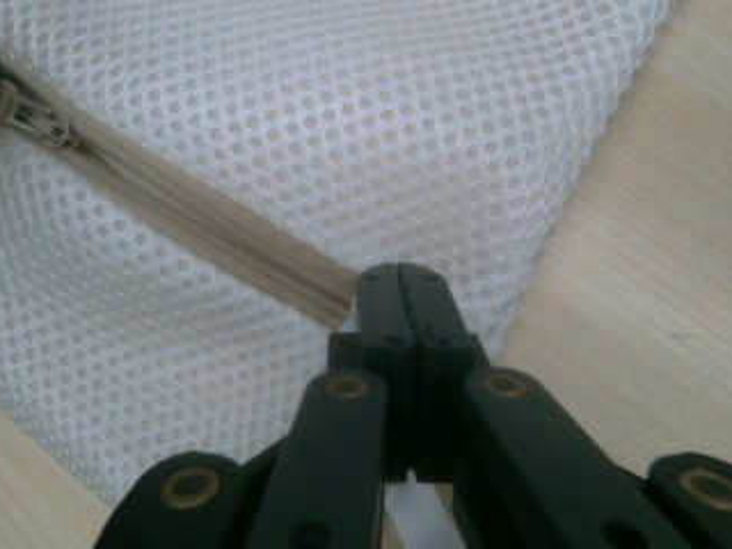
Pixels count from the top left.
Q1. What's the camera's distance to the spot at pixel (74,344)?
A1. 4.4 in.

Q2. Would the spot at pixel (85,115) be farther from the viewpoint than the spot at pixel (271,506)?
A2. Yep.

Q3. Tell me how far into the scene the spot at pixel (522,72) sits, measured from the camera.
A3. 4.7 in.

Q4. The spot at pixel (17,371) is how far from the camera?
A4. 5.0 in.

Q5. I want to know how far the spot at pixel (504,124) is from the camera.
A5. 4.6 in.

Q6. Estimate the distance from the camera to the spot at pixel (275,243).
A6. 4.0 in.

